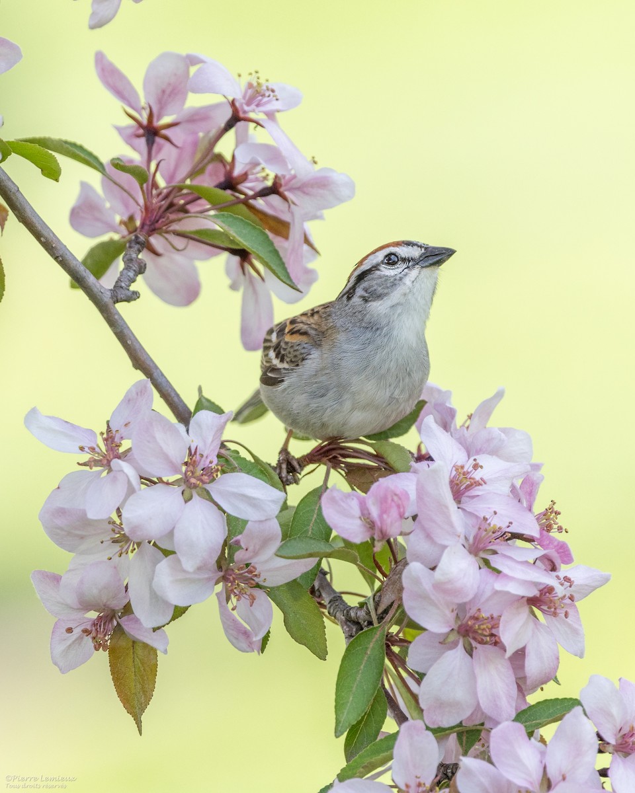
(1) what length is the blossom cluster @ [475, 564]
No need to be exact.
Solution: Best guess, 10 centimeters.
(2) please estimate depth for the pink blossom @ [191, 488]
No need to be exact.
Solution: Somewhere near 40 centimeters.
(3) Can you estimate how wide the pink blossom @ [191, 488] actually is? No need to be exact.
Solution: Just about 4 centimeters.
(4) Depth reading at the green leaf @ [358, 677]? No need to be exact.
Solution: The green leaf @ [358, 677] sits about 39 centimeters away.
